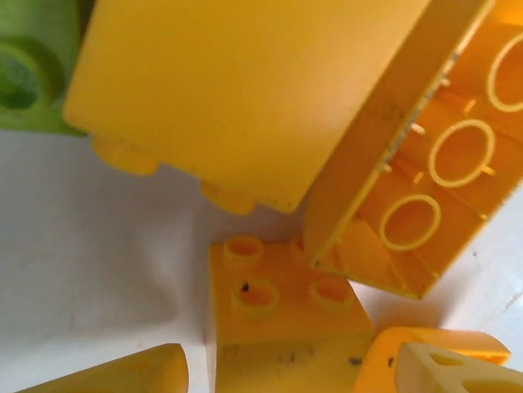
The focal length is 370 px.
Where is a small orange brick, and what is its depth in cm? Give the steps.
Location: (274, 338)
Edge pixels: (213, 342), (371, 338)
Apparent span = sqrt((371 - 213)^2 + (342 - 338)^2) = 158 px
Real span: about 3.2 cm
Distance = focal length * real span / apparent span = 370 * 3.2 / 158 = 7.5 cm
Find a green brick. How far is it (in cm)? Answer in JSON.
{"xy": [22, 66], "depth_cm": 4.6}
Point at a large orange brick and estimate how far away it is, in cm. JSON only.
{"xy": [453, 161], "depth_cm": 7.0}
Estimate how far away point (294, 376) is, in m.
0.076
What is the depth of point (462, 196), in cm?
7.6
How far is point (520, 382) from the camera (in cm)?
6.9
